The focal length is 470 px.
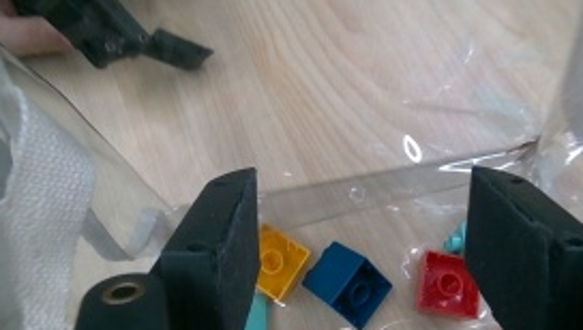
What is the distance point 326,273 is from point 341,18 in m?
0.181

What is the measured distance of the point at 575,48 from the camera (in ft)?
0.419

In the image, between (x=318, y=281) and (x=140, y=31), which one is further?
(x=140, y=31)

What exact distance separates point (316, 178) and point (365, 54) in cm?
9.6

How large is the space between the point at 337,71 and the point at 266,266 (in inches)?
5.53

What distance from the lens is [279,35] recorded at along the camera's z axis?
33.0 cm

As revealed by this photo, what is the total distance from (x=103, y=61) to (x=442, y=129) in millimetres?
209

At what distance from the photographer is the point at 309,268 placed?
27.0 cm

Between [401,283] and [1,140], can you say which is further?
[401,283]

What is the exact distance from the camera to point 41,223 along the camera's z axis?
5.96 inches

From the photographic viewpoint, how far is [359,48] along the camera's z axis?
0.321 m

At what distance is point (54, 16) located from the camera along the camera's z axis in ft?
0.870

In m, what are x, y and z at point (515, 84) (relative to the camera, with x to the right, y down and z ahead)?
(0.150, -0.054, 0.301)

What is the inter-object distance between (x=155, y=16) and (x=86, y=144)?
211 millimetres

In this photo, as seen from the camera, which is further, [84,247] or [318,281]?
[84,247]

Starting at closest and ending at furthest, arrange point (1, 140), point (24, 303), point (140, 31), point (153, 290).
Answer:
point (153, 290), point (1, 140), point (24, 303), point (140, 31)

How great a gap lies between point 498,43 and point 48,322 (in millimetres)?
303

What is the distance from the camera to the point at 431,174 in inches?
11.23

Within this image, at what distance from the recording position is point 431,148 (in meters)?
0.291

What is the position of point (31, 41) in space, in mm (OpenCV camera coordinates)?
(-164, -78, 307)

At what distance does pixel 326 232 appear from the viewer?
11.01 inches

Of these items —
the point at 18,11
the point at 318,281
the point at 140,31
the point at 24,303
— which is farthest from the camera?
the point at 18,11

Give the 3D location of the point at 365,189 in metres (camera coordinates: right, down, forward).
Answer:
(0.046, 0.015, 0.286)
